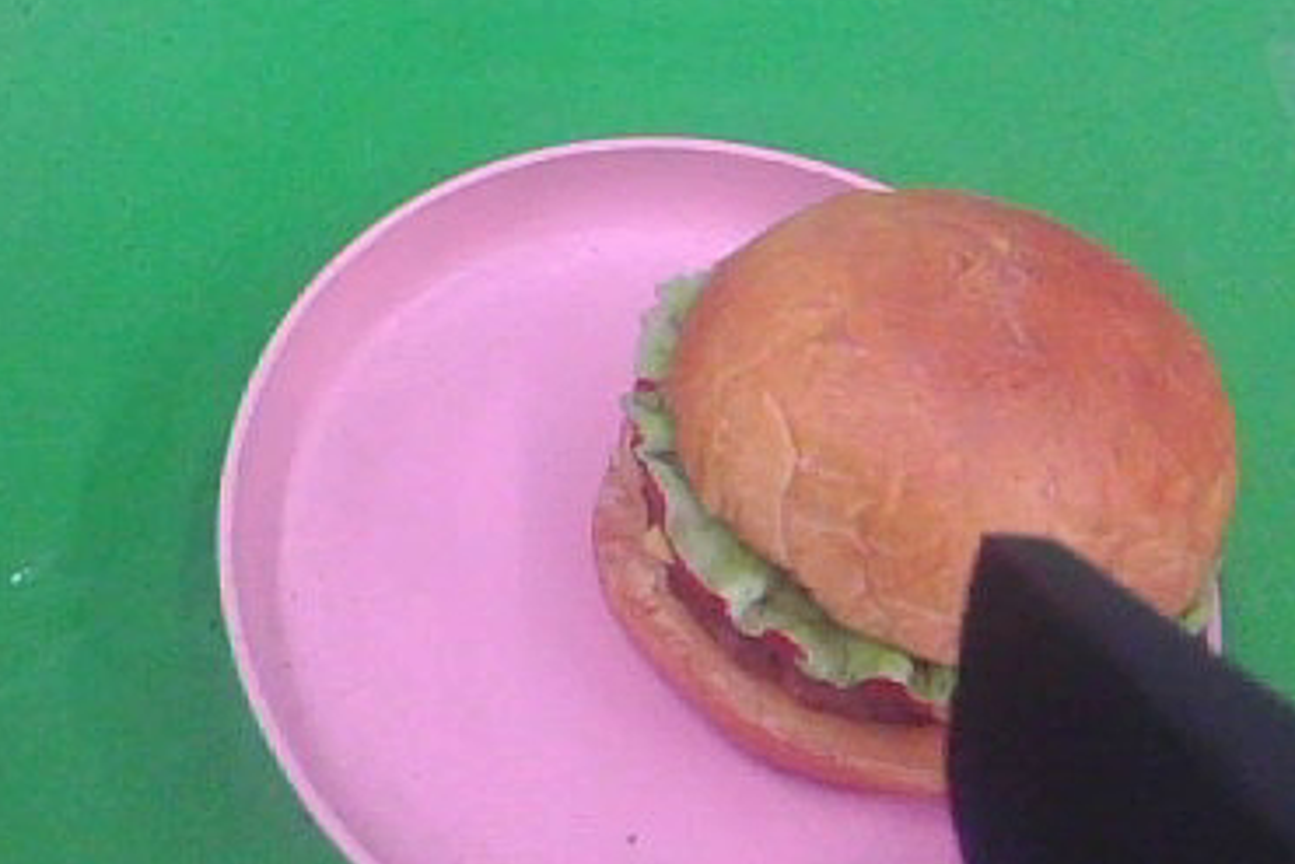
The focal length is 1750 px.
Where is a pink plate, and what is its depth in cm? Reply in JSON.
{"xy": [467, 722], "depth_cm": 37.0}
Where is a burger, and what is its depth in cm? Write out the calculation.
Position in the image: (915, 372)
Endpoints: (639, 642), (1171, 304)
Size in the image = √((1171 − 639)² + (642 − 304)²) = 630 px
Real size ≈ 12.7 cm
Distance from the camera = focal length × real size / size in the image = 1750 × 12.7 / 630 = 35.3 cm
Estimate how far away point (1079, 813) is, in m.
0.102
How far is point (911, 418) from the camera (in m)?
0.318
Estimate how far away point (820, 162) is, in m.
0.452
